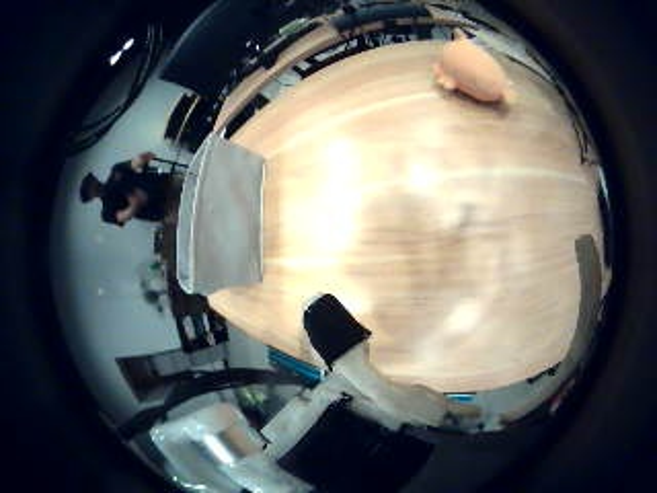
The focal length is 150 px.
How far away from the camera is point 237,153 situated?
29.0 cm

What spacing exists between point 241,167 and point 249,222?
0.13 m

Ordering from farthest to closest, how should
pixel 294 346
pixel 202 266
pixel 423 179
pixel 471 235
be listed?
pixel 294 346, pixel 202 266, pixel 423 179, pixel 471 235

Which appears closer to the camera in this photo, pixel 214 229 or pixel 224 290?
pixel 214 229

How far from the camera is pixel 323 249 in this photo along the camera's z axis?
259mm

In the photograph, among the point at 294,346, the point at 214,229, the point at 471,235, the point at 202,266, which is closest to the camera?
the point at 471,235

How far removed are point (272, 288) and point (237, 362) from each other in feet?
9.73

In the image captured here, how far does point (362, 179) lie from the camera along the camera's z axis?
0.23 m

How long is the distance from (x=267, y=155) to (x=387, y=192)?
1.099 feet

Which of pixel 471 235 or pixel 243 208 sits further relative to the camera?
pixel 243 208

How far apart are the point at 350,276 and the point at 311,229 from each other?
0.11 metres

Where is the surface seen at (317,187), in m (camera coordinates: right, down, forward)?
(-0.023, -0.100, 0.271)

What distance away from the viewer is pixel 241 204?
11.83 inches

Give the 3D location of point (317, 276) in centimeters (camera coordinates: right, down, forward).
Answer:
(-2.1, 5.9, 26.3)

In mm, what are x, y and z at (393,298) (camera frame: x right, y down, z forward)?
(88, 78, 197)

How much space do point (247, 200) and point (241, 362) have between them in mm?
2881

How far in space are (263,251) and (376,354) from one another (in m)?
0.31

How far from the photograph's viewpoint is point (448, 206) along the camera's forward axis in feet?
0.54

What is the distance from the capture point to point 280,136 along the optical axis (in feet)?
1.13

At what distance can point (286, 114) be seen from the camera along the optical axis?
0.34 metres

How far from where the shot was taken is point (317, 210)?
0.882 feet

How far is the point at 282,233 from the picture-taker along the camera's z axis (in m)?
0.31

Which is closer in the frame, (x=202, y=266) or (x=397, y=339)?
(x=397, y=339)
